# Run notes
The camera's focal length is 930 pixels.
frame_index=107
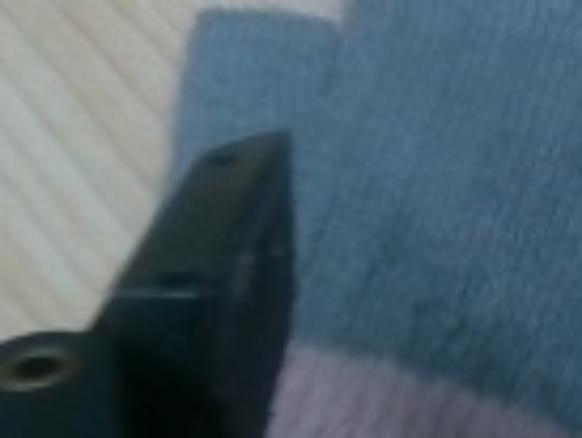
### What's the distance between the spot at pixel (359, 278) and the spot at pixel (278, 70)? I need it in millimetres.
45 millimetres

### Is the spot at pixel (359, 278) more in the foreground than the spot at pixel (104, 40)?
yep

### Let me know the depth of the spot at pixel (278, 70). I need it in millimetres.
174 millimetres

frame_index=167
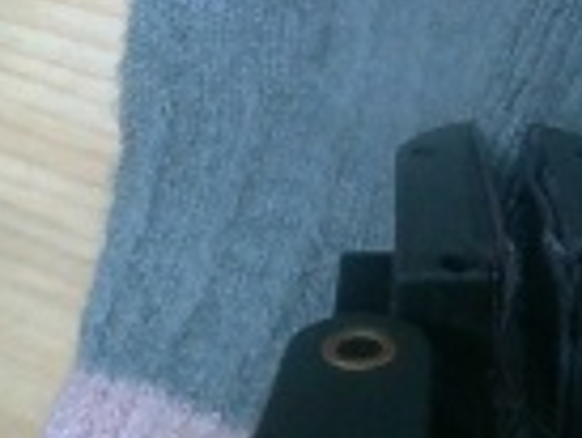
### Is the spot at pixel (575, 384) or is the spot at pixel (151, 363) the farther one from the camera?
the spot at pixel (151, 363)

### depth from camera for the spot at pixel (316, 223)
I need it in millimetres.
105 millimetres

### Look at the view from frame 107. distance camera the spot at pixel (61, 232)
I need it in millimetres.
173 millimetres

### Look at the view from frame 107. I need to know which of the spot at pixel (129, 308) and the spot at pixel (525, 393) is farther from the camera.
the spot at pixel (525, 393)

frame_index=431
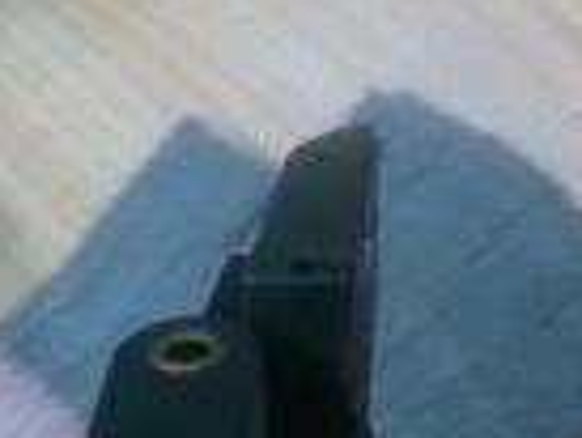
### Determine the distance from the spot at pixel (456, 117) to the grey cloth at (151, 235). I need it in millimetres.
78 millimetres

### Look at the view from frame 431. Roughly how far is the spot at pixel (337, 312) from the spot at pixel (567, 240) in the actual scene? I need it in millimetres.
130 millimetres

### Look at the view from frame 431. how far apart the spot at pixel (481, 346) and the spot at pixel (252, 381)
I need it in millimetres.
124 millimetres

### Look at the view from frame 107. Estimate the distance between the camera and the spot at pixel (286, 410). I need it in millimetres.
135 millimetres

